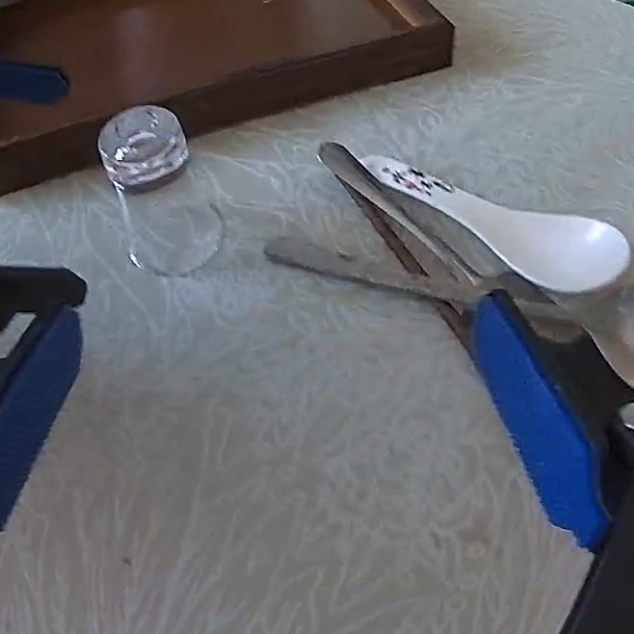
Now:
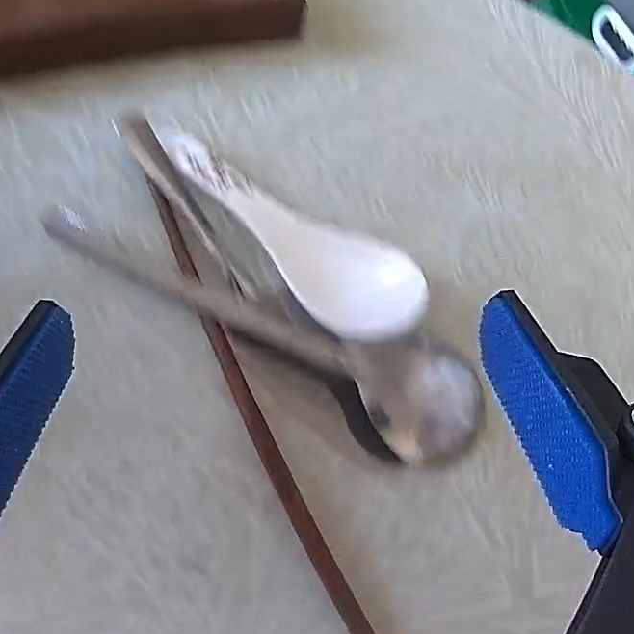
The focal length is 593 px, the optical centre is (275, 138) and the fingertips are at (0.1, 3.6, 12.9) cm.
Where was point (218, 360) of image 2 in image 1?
[460, 342]
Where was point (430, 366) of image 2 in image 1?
out of view
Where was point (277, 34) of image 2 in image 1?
[430, 59]
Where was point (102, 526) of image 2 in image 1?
[379, 517]
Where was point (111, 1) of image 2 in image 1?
[268, 51]
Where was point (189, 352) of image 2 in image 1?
[431, 340]
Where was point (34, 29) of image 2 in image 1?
[203, 85]
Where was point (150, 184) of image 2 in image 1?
[359, 201]
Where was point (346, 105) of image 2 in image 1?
[507, 110]
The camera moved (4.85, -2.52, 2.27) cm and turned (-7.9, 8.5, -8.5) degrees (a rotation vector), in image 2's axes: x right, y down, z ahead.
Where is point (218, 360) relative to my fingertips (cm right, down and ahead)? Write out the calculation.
In image 1: (460, 342)
Lens distortion: too large to triangulate
Depth by eye ≈ 20.4 cm
Right of the camera ≈ -2.1 cm
Down from the camera ≈ 8.1 cm
From the fingertips = (right, down, depth) - fingertips = (-2.1, 8.1, 20.4) - (0.1, 3.6, 12.9) = (-2.2, 4.5, 7.5) cm
Would closing now pinch that exact spot? no
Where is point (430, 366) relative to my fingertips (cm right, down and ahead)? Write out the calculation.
In image 1: out of view, so can't triangulate
Depth by eye ≈ 21.0 cm
Right of the camera ≈ 5.9 cm
Down from the camera ≈ 8.8 cm
From the fingertips = (right, down, depth) - fingertips = (5.9, 8.8, 21.0) - (0.1, 3.6, 12.9) = (5.8, 5.2, 8.1) cm
Would closing now pinch that exact spot? no
